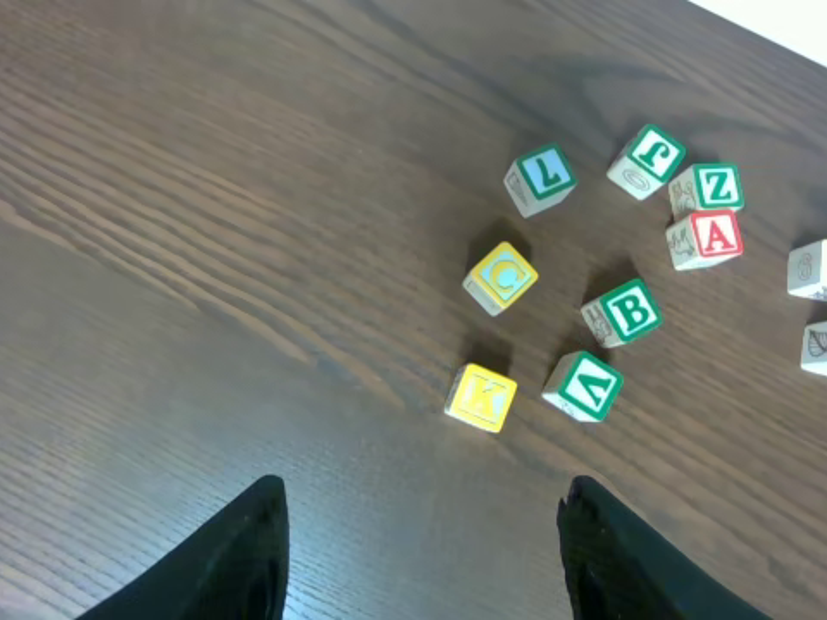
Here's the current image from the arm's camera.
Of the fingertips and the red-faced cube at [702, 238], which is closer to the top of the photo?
The red-faced cube at [702, 238] is closer to the top edge than the fingertips.
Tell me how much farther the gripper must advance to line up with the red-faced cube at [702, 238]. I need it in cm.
Around 25.3cm forward.
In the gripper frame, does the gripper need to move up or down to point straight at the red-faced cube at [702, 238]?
Move the gripper down.
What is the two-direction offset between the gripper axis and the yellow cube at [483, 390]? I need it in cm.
It's 3.4cm right and 10.3cm down.
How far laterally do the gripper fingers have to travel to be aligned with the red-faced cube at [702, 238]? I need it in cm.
It's 17.0cm right.
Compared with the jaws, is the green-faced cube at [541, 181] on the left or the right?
From what I can see, right.
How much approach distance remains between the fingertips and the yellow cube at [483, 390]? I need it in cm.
Approx. 18.8cm.
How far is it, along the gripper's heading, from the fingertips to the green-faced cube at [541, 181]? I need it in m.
I'd say 0.263m.
